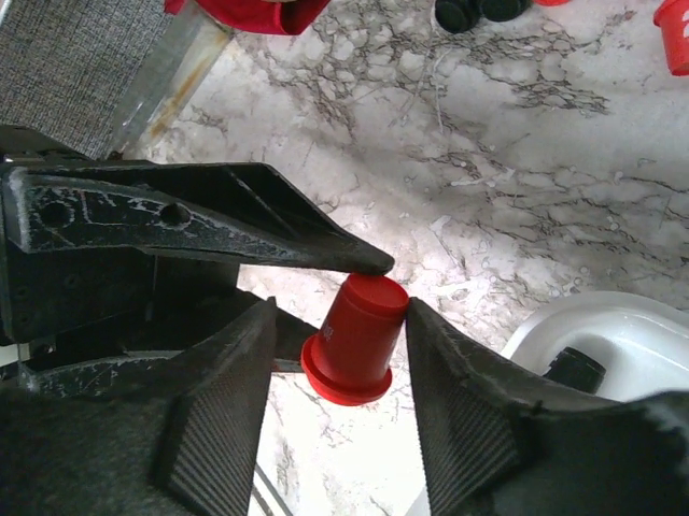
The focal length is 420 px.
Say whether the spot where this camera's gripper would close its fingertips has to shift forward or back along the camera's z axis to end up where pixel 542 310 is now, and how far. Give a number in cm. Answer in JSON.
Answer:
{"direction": "forward", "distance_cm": 6.3}

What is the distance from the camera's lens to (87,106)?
61.3 cm

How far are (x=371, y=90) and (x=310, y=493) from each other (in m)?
0.351

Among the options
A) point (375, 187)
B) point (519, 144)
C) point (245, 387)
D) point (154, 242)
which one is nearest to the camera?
point (245, 387)

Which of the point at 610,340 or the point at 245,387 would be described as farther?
the point at 610,340

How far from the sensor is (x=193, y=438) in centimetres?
6.6

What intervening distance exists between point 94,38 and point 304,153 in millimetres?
396

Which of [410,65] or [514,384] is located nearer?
[514,384]

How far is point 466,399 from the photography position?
73mm

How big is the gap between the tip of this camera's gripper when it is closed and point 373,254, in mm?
25

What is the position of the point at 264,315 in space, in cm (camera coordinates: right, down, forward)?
(-2.4, 1.6, 12.5)

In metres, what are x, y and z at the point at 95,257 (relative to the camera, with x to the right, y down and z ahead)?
(-0.093, -0.001, 0.155)

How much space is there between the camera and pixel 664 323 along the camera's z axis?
7.30 inches

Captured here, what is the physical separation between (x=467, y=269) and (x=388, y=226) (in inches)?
3.07

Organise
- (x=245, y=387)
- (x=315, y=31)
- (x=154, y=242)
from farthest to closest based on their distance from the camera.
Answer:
(x=315, y=31)
(x=154, y=242)
(x=245, y=387)

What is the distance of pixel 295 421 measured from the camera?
35.9 centimetres

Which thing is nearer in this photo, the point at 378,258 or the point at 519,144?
the point at 378,258

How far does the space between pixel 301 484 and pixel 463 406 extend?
12.41 inches

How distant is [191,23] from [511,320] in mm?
533

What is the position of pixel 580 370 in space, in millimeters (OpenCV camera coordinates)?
(128, 60, 229)

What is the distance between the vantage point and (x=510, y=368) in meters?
0.087

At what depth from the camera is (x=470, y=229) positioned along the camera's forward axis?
1.010 ft

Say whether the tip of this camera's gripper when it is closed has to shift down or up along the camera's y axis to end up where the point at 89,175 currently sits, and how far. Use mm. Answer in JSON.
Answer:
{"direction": "up", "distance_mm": 46}

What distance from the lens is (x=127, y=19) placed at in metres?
0.588

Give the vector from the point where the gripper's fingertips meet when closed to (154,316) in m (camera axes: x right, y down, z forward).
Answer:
(-0.080, 0.007, 0.039)

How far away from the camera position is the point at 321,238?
16.0cm

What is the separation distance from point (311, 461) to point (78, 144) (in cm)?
58.4
